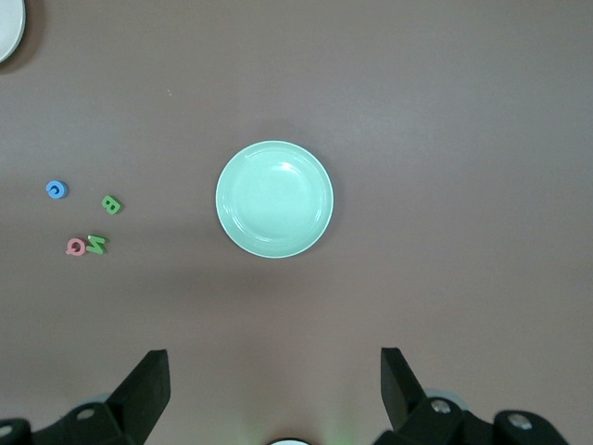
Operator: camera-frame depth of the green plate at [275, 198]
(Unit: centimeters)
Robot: roughly 63 cm
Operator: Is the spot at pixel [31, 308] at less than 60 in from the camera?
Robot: yes
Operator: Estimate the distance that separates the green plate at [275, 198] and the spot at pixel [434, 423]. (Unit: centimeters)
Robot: roughly 54 cm
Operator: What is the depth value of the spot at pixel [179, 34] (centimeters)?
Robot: roughly 59 cm
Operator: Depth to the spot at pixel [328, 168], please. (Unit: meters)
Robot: roughly 0.62 m
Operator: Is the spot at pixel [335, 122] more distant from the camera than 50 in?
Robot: no
